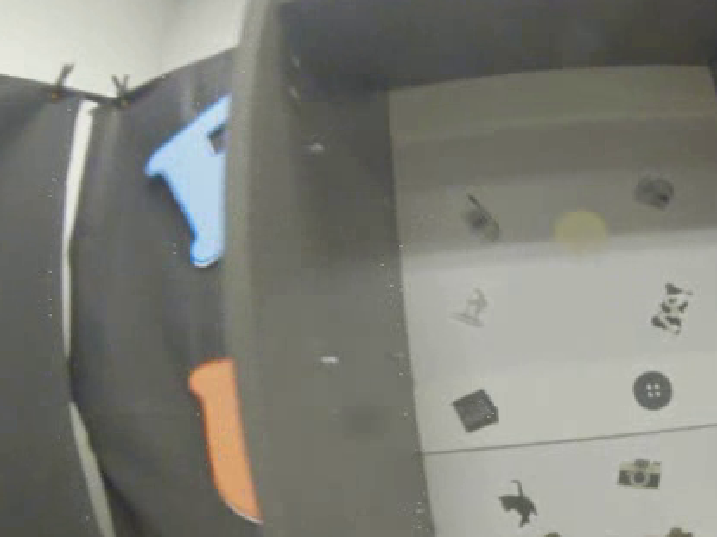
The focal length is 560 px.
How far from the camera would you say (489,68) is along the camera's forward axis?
21.88 inches

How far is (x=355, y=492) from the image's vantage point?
34.2 centimetres

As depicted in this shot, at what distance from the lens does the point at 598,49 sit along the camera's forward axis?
1.641ft

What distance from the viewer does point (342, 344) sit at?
38.4 cm

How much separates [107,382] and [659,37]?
3.295ft

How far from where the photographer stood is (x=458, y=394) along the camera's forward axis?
1.696ft

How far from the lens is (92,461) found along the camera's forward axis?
0.909 metres

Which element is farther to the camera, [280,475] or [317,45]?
[317,45]

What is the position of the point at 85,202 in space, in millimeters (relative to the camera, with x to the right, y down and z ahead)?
(-574, -190, 1049)

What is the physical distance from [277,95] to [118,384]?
0.771m

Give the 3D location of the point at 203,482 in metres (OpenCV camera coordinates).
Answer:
(-0.271, 0.372, 0.820)

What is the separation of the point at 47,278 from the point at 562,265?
34.79 inches

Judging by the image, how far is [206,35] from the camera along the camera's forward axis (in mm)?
1259

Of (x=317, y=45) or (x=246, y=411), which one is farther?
(x=317, y=45)

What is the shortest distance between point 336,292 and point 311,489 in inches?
6.19

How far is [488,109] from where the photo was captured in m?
0.577

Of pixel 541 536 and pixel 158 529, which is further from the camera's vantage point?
pixel 158 529

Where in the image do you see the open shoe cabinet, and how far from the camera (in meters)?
(330, 341), 0.368 meters
